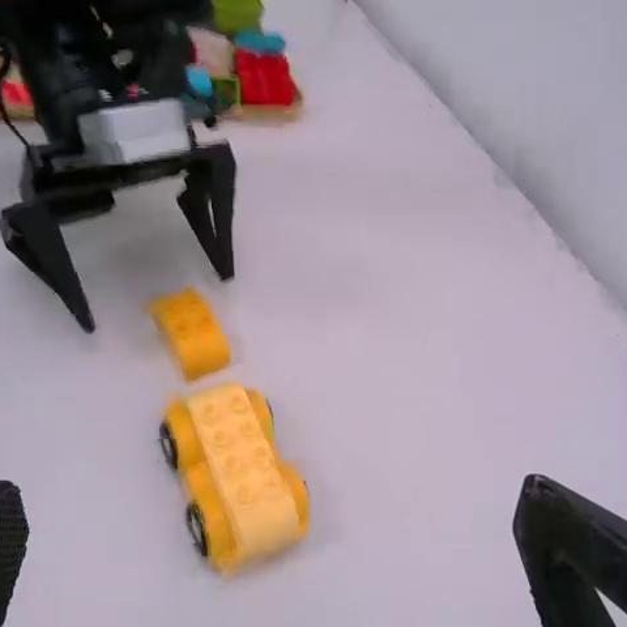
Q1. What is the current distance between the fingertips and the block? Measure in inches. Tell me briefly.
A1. 9.2 in away.

